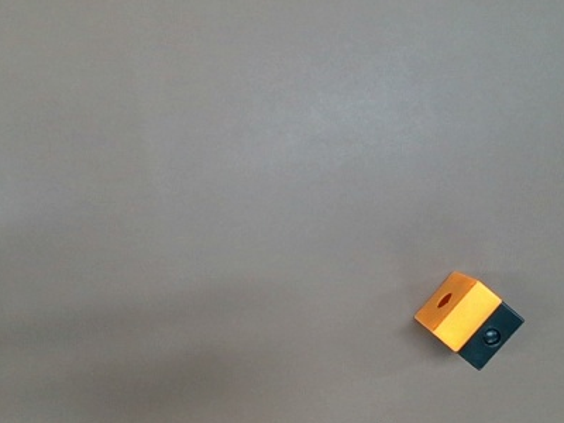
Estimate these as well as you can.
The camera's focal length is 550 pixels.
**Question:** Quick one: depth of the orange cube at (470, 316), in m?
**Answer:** 0.571

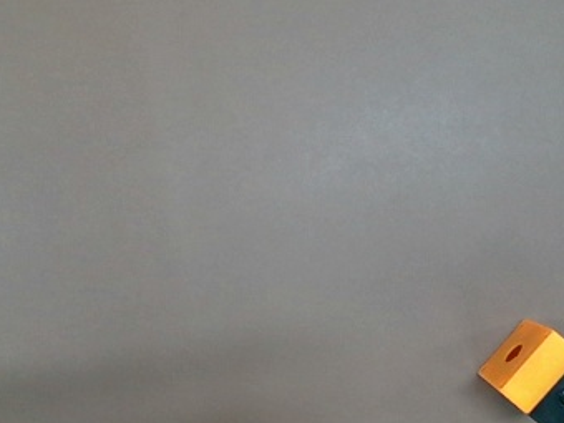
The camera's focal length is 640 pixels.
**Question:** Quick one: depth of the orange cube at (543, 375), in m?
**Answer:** 0.551

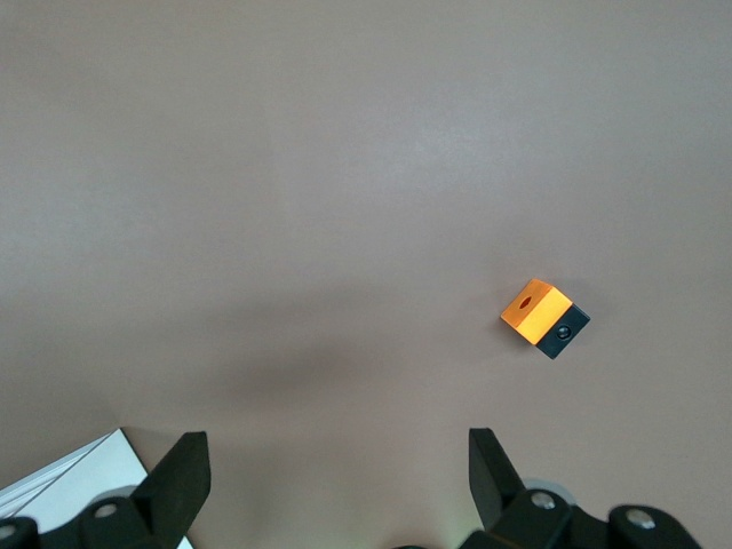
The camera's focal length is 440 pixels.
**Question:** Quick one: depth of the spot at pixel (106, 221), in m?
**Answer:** 0.621

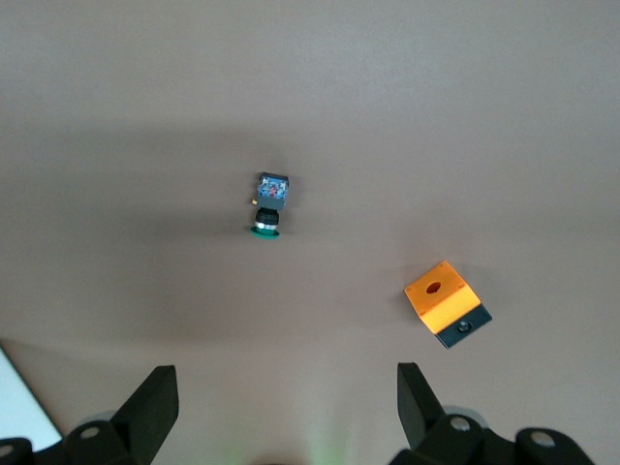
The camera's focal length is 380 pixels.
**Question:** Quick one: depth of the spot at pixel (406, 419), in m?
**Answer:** 0.133

